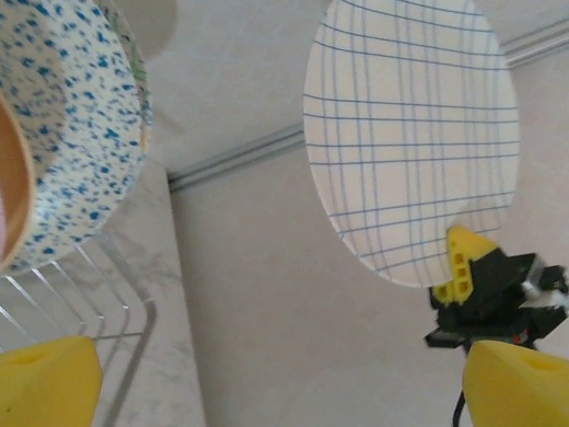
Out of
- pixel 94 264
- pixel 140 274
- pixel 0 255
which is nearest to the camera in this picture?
pixel 0 255

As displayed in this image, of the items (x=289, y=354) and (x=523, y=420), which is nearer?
(x=523, y=420)

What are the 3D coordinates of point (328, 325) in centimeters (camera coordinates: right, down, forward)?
(7.5, 19.0, 72.0)

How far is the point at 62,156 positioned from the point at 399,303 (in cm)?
54.5

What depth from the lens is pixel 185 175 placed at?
0.86 m

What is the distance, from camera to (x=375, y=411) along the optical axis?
66.3 cm

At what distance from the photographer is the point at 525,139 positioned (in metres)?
0.69

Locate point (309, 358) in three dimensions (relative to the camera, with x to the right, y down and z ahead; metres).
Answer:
(0.042, 0.245, 0.717)

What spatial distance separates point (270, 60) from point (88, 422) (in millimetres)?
584

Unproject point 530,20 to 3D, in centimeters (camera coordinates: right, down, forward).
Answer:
(37.5, -29.5, 66.4)

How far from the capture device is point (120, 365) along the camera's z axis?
1.803ft

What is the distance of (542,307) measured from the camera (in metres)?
0.37

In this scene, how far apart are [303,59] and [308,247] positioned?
317 mm

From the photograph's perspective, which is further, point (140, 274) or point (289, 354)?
point (289, 354)

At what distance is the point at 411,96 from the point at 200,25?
0.30 meters

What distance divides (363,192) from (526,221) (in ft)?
1.54

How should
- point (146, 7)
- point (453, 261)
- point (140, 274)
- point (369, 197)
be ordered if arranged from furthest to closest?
1. point (140, 274)
2. point (146, 7)
3. point (453, 261)
4. point (369, 197)

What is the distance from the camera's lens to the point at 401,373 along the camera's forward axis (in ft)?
2.18

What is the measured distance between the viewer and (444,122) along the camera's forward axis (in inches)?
14.57

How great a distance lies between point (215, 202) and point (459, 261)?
574 mm

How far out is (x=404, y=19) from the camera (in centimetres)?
33.7

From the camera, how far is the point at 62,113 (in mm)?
320

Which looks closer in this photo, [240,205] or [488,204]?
[488,204]
